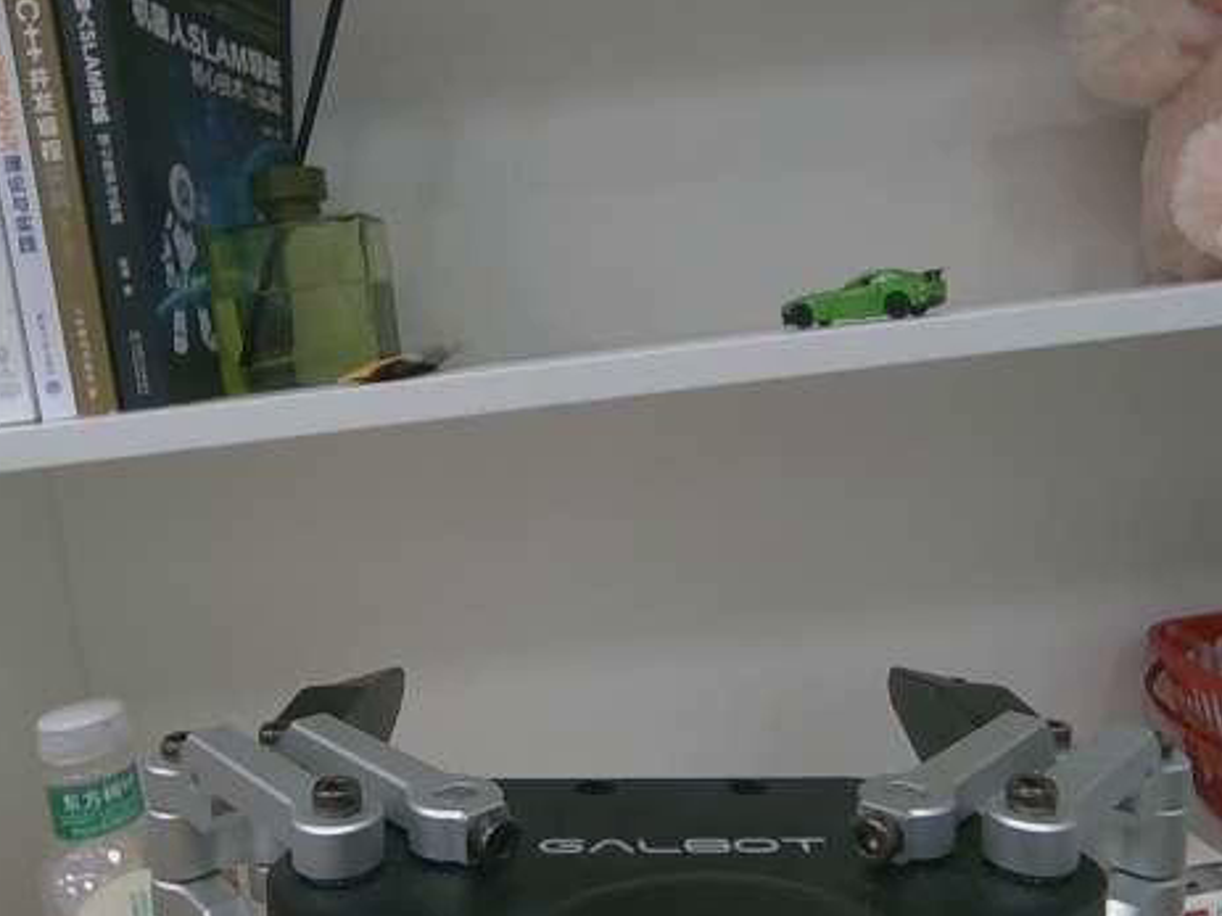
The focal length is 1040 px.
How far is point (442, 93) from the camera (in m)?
0.665
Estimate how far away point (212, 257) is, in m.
0.554
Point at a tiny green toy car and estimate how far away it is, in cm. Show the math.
Position in the image: (864, 296)
Endpoints: (783, 307), (945, 287)
Apparent size = √((945 - 783)² + (307 - 287)²) = 163 px
Real size ≈ 8.0 cm
Distance from the camera = focal length × real size / apparent size = 1040 × 8.0 / 163 = 51.0 cm
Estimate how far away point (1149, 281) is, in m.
0.682
